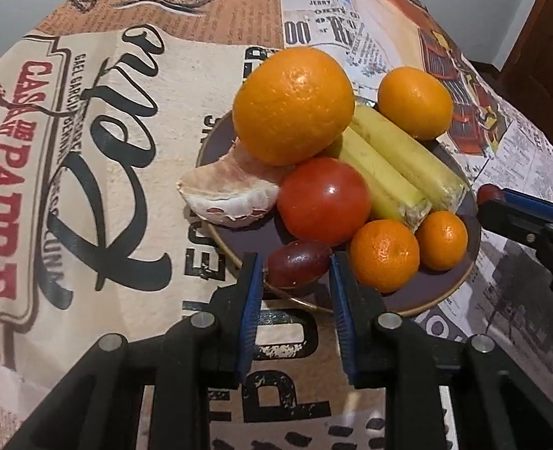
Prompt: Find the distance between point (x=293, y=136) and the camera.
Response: About 0.138 metres.

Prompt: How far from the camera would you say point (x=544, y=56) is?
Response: About 1.150 metres.

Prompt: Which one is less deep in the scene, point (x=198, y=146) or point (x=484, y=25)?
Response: Point (x=198, y=146).

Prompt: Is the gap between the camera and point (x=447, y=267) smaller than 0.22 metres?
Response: Yes.

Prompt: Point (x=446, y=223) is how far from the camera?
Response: About 0.152 metres.

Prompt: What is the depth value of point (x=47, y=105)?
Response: About 0.208 metres.

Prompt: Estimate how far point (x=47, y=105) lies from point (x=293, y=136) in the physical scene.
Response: About 0.235 metres.

